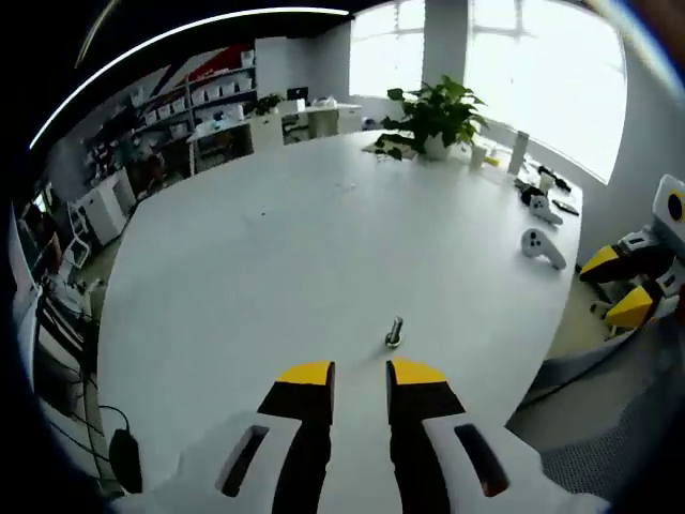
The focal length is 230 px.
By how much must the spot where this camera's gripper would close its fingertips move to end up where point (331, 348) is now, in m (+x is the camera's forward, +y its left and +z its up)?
(0.145, 0.030, -0.058)

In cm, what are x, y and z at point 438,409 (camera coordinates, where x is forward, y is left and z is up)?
(6.3, -2.8, -5.1)

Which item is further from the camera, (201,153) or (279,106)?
(201,153)

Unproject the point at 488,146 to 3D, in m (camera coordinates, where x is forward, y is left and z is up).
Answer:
(1.201, -0.889, 0.781)

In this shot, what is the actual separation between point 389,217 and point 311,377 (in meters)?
0.428

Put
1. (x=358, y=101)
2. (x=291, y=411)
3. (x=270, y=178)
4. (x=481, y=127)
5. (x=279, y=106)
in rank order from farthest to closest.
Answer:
1. (x=358, y=101)
2. (x=279, y=106)
3. (x=481, y=127)
4. (x=270, y=178)
5. (x=291, y=411)

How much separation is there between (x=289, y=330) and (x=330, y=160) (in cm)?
66.2

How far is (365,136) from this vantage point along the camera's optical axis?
107.3cm

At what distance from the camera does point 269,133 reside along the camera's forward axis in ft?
7.436

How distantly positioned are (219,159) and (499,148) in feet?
13.297

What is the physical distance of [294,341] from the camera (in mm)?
274

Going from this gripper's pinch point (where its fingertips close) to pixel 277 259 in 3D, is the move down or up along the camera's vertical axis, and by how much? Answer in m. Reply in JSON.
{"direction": "up", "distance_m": 0.054}

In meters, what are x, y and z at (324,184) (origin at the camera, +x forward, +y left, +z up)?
(0.601, 0.089, 0.214)

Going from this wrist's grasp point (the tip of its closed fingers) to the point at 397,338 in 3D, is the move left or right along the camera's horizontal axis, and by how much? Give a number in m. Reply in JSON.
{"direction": "right", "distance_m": 0.052}

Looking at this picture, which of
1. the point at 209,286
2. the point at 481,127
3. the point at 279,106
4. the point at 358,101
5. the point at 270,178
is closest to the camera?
the point at 209,286

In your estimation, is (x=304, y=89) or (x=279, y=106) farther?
(x=304, y=89)

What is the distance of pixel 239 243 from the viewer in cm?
41.3

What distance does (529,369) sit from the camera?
22.7 cm

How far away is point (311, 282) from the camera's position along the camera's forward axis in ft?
1.139

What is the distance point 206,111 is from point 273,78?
1.561m

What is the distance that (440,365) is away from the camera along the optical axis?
9.83 inches

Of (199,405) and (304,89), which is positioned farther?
(304,89)

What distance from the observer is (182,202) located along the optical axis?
57.1 cm

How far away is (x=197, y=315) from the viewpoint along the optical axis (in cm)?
28.8

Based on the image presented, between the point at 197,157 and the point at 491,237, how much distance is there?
4884 millimetres

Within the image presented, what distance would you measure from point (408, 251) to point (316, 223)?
0.643ft

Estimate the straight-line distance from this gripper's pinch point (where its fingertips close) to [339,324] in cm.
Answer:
17.4
